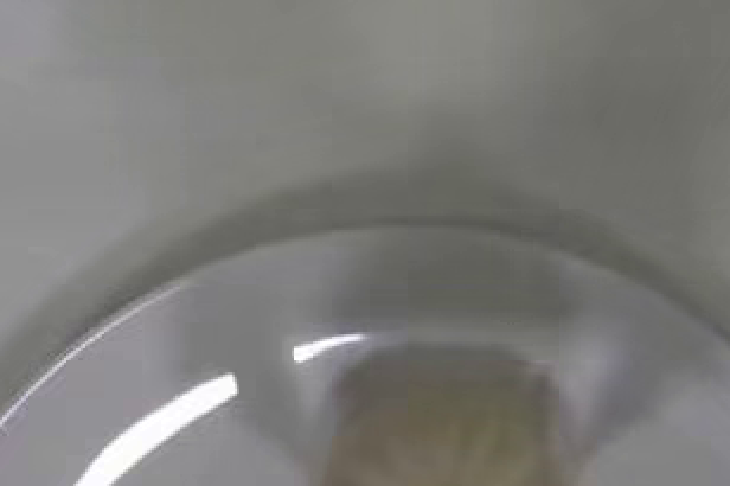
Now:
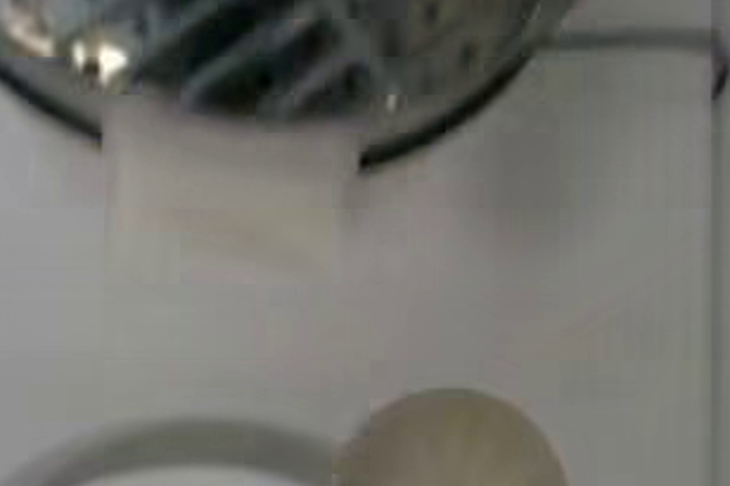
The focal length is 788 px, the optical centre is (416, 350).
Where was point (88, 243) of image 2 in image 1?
out of view
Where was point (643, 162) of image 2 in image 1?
out of view
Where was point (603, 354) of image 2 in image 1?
out of view
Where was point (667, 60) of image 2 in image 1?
out of view
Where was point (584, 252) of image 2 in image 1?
out of view
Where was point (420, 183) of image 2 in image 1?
out of view
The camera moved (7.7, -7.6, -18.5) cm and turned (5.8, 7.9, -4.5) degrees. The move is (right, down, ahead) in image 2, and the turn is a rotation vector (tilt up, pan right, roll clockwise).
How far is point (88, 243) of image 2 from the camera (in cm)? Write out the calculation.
In image 1: out of view, so can't triangulate
Depth by eye ≈ 43.3 cm
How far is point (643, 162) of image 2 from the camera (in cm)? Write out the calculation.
In image 1: out of view, so can't triangulate
Depth by eye ≈ 52.6 cm
